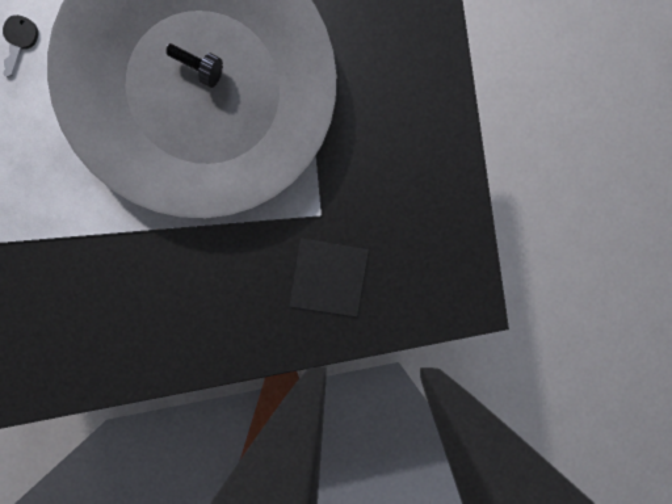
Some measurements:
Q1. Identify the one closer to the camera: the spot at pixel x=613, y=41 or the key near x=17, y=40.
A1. key near x=17, y=40

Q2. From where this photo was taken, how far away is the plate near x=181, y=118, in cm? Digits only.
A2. 29.2

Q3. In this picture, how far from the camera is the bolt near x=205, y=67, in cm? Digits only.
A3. 26.9

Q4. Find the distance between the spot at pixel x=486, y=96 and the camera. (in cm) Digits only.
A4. 92.7

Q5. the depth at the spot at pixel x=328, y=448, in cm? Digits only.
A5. 61.6

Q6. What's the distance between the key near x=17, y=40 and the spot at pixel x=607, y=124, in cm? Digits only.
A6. 121.9

